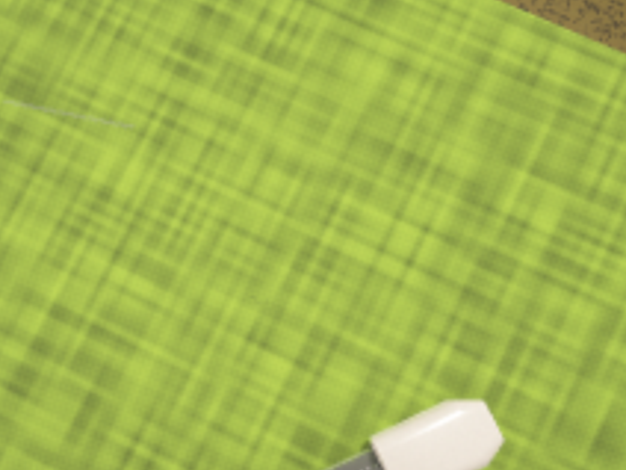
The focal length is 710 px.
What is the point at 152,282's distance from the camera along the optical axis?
177 millimetres

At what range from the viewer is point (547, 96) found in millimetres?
187

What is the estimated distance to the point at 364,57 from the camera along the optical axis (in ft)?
0.623

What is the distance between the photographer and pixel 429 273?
6.98 inches

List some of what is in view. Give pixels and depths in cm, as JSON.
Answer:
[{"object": "plug", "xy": [411, 459], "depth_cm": 15.4}]

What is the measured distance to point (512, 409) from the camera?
17.0 cm
